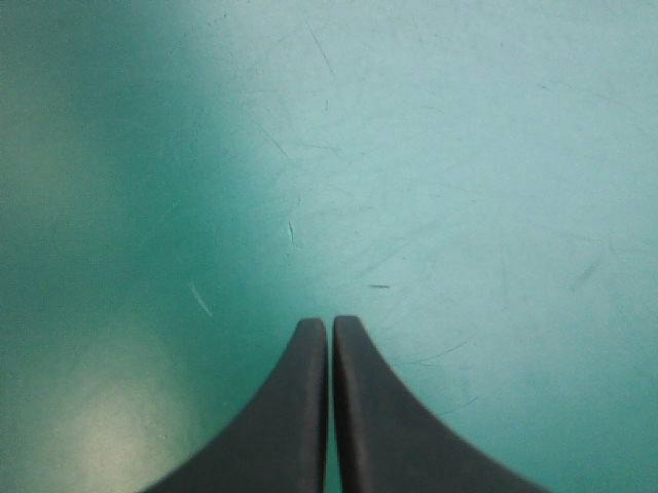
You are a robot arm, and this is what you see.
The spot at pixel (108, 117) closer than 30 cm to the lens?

yes

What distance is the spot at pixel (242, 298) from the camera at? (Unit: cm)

23.7 cm

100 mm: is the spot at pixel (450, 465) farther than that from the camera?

no

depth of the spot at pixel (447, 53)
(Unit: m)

0.267 m

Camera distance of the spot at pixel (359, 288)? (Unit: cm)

23.7 cm

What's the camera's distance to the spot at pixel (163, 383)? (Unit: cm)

22.8 cm

